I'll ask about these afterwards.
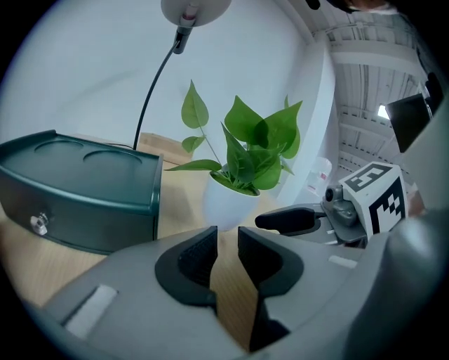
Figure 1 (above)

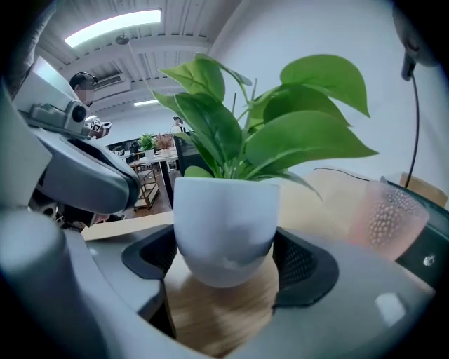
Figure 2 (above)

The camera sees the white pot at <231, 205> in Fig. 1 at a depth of 14.9 cm.
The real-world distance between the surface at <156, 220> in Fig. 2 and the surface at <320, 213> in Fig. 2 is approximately 29.5 cm.
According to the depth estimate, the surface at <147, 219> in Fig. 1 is 7.5 cm from the camera.
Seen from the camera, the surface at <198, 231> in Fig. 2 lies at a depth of 5.2 cm.
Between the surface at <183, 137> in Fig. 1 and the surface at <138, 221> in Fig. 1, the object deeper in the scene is the surface at <183, 137> in Fig. 1.
